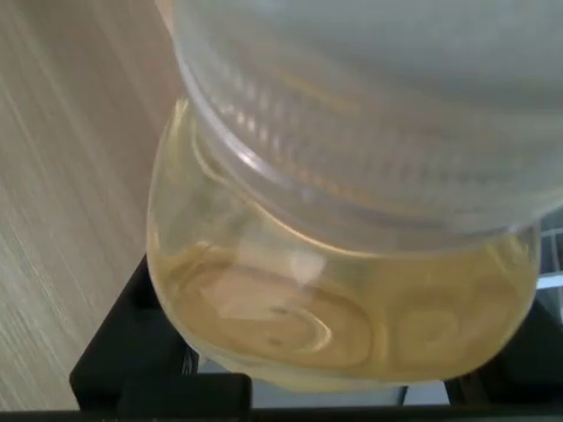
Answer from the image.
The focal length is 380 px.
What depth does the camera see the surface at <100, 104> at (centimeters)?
About 47.0 cm.
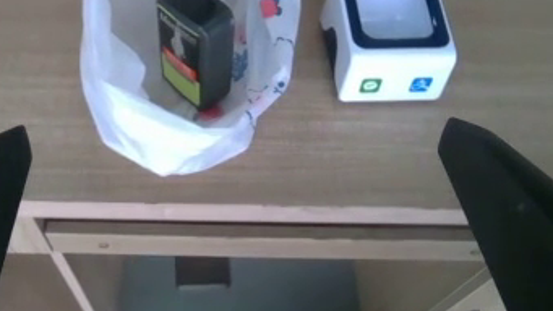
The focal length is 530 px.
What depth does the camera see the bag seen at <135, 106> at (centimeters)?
About 36.1 cm.
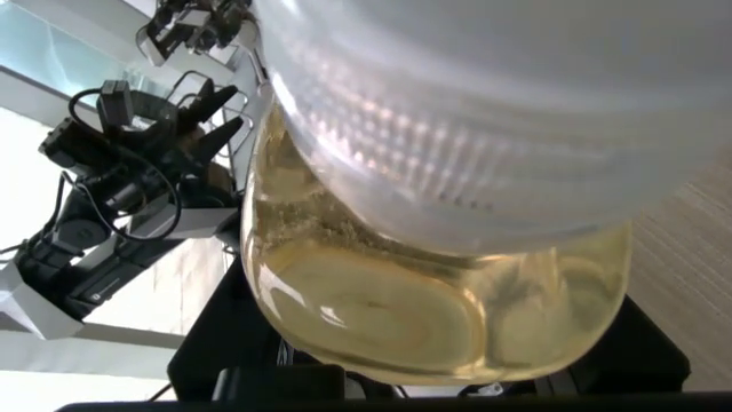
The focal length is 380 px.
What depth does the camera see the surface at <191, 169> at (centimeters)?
About 49.5 cm.
